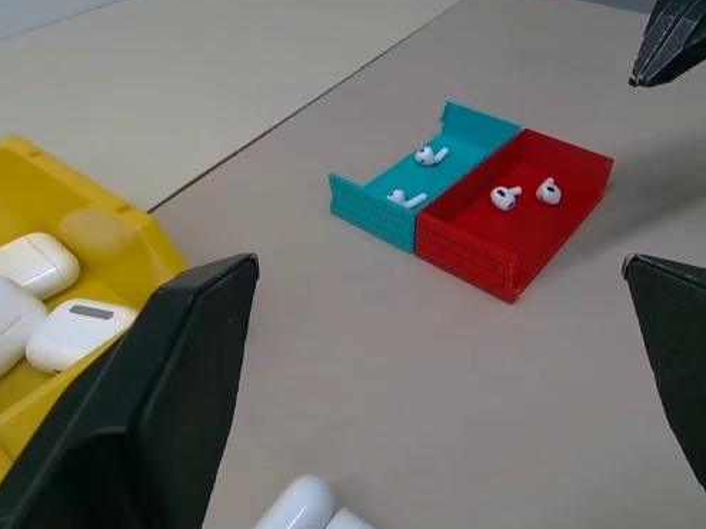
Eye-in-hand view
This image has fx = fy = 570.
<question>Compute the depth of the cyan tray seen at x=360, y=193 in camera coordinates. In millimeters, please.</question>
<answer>about 364mm</answer>
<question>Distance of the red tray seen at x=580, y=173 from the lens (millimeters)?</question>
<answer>about 406mm</answer>
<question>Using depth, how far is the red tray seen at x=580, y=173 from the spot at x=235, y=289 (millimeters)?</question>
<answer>about 374mm</answer>
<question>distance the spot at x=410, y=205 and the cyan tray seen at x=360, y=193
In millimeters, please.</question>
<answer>about 39mm</answer>
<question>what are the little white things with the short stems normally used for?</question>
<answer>Listening to audio</answer>
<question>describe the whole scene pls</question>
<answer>A gripper with black fingers is over a light tabletop. Two small joined trays, one teal and one red, each hold two white earbuds, and a yellow bin on the left has white rounded cases in it. More glossy white rounded objects are partly visible at the bottom edge.</answer>
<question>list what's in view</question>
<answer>White earbuds, a teal tray, a red tray, a yellow bin, white rounded cases and black gripper fingers on a light tabletop.</answer>
